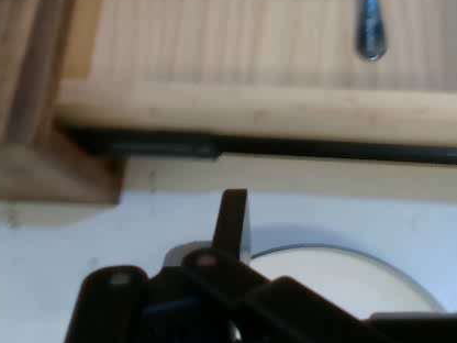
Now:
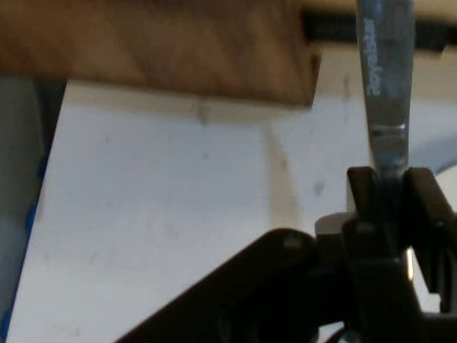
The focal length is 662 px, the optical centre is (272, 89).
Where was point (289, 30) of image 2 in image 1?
[54, 160]
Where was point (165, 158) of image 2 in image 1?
out of view
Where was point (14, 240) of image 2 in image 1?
out of view
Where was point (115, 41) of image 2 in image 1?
out of view
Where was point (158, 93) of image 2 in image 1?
out of view
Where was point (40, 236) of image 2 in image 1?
out of view
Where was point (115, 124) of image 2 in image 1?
out of view
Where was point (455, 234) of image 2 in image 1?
on the gripper
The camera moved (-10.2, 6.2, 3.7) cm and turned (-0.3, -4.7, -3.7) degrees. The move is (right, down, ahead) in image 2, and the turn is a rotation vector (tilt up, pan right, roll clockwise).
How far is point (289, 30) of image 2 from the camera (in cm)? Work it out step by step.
Same point in image 1: (54, 160)
Lens distortion: small
Without the rotation = (54, 160) rotated by (0.3, 4.7, 3.7) degrees = (109, 143)
Parallax in x = 109 - 289 = -180 px
Pixels from centre = 109 - 272 = -163 px
Depth = (focal length * move right - pixels from centre * move ahead) / parallax = (662 * (-10.2) - (-163) * 3.7) / (-180) = (-6752.4 - (-603.1)) / (-180) = -6149.3 / (-180) = 34.2 cm
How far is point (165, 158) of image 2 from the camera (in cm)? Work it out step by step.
Same point in image 1: out of view, so can't triangulate
Estimated depth ~ 42.6 cm
